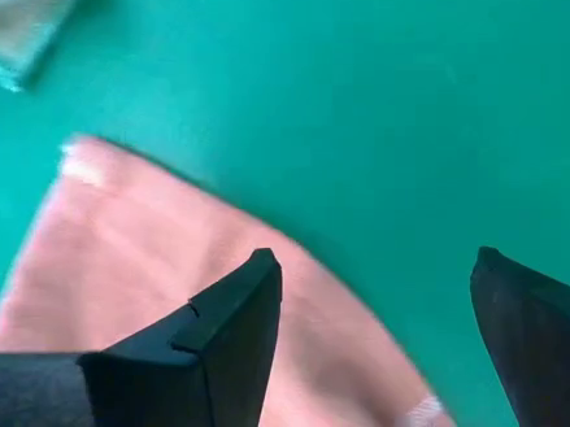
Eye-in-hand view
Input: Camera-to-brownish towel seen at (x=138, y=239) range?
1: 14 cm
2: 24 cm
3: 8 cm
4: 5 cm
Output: 1
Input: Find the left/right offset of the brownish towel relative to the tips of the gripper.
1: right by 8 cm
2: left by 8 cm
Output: 2
